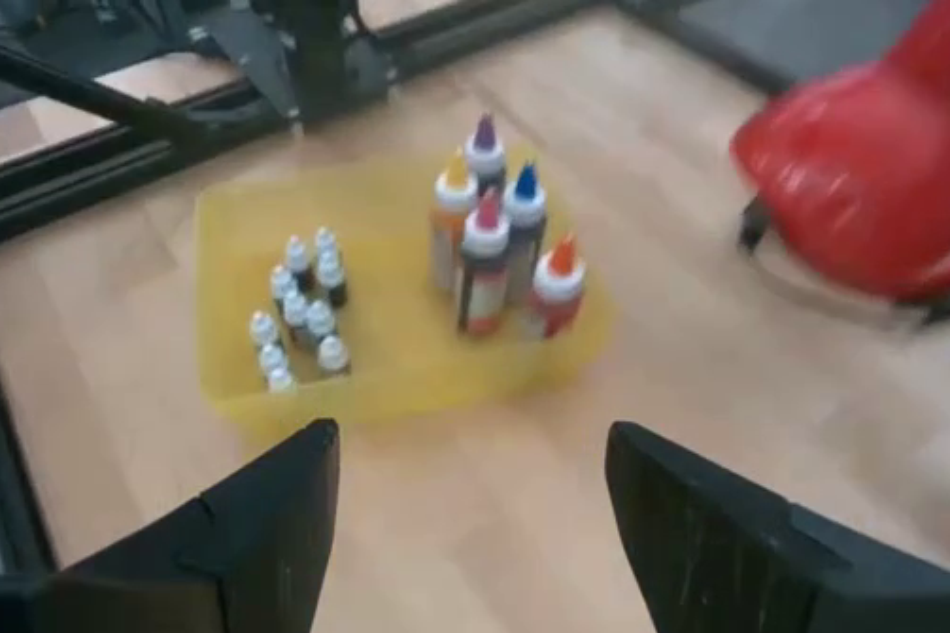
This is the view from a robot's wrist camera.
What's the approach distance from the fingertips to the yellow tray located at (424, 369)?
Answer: 25.1 cm
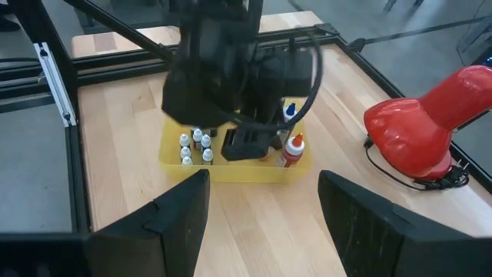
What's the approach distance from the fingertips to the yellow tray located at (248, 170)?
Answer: 28.1 cm
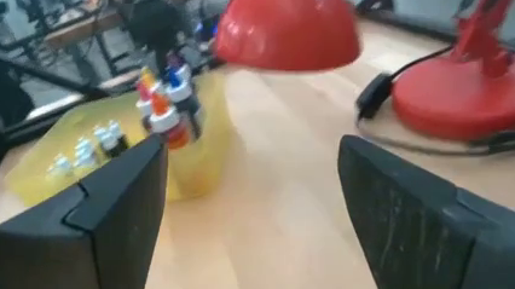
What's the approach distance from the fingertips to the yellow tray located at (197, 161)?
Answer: 25.4 cm
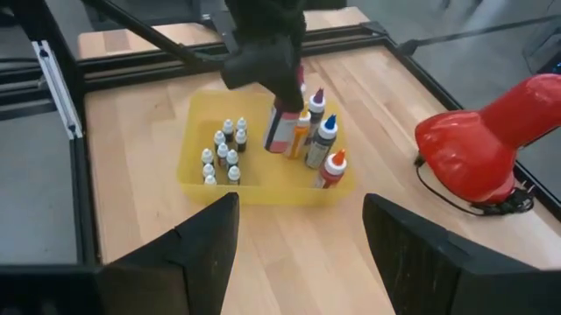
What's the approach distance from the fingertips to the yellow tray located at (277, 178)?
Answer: 33.5 cm
